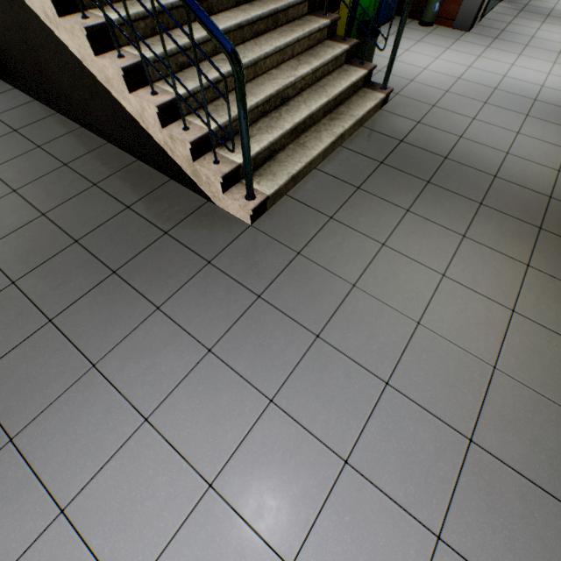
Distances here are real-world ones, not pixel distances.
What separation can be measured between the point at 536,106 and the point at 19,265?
5.86 m

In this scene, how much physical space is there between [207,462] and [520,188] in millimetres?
3495

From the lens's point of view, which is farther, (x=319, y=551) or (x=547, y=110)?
(x=547, y=110)

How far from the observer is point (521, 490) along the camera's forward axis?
1428 millimetres

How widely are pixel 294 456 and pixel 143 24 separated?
3319mm

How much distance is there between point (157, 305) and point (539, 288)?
110 inches

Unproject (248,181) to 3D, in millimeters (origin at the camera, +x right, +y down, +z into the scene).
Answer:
(-247, -767, 2162)

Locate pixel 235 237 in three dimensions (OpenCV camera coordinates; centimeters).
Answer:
(-37, -36, 233)

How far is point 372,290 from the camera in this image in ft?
6.77

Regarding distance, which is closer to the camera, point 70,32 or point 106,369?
point 106,369

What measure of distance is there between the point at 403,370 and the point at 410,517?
72 centimetres

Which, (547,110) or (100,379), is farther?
(547,110)

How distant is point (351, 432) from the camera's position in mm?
1559

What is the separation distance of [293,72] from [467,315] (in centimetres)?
277

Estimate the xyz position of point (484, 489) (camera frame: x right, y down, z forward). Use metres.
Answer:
(1.04, 1.06, 1.43)

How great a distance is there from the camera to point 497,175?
9.24 ft

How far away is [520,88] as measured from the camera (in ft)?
12.7

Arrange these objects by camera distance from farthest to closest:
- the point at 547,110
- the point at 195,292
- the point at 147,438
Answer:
the point at 547,110 → the point at 195,292 → the point at 147,438

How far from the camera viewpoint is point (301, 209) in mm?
2512

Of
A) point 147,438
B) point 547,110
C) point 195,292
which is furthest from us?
point 547,110

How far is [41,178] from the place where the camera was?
270 centimetres

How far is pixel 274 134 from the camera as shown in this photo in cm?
253

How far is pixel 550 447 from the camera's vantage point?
5.03 ft
